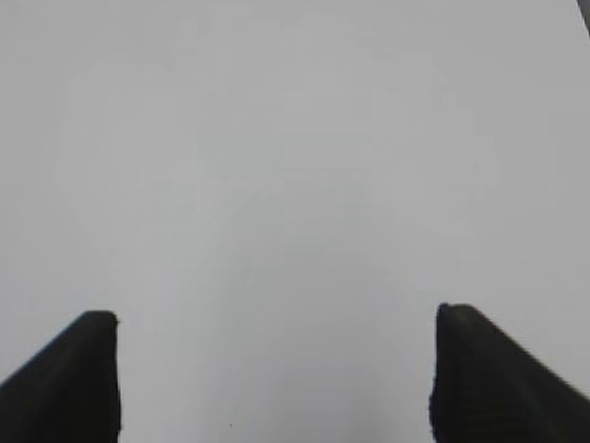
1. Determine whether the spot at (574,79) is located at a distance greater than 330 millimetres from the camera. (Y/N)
Y.
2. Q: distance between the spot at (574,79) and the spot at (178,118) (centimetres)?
30.0 centimetres.
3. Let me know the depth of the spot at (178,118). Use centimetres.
45.4 centimetres.
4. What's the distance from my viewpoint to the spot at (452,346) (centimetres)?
10.8 centimetres.
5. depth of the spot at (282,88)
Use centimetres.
48.1 centimetres.
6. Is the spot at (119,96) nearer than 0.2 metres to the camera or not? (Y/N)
N.
